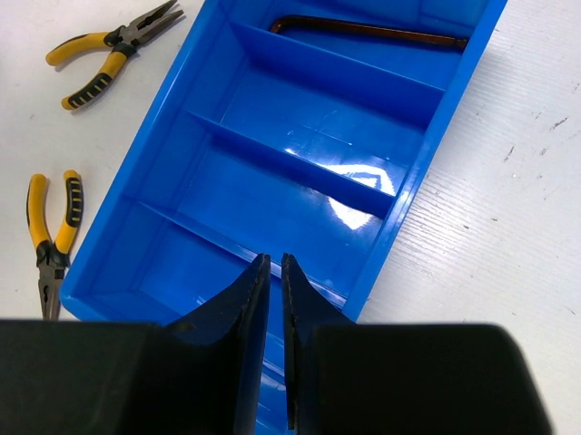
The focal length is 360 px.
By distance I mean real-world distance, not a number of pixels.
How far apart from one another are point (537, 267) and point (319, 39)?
26.8 centimetres

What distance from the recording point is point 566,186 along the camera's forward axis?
0.271m

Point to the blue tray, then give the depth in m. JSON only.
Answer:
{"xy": [263, 213], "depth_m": 0.315}

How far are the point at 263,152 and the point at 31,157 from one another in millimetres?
280

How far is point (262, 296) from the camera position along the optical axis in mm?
119

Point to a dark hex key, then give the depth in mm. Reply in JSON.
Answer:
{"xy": [372, 31], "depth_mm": 313}

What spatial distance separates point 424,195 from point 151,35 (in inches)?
12.52

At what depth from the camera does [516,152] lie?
28.2cm

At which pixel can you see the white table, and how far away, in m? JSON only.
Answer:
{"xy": [491, 236], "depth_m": 0.277}

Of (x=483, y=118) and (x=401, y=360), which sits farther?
(x=483, y=118)

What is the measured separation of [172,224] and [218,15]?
179 millimetres

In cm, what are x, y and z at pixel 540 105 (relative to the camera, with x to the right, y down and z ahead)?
(20.1, -9.4, 28.2)

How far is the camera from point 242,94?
33.4cm

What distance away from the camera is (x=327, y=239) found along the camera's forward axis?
0.301 metres

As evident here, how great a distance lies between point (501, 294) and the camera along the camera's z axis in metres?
0.270

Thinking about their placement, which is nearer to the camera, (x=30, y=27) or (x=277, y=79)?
(x=277, y=79)

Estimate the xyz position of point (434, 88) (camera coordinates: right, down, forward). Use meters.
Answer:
(0.099, -0.093, 0.244)

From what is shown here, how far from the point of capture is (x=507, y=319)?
0.876ft

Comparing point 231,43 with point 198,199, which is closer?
point 231,43

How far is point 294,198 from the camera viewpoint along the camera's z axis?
1.020 feet
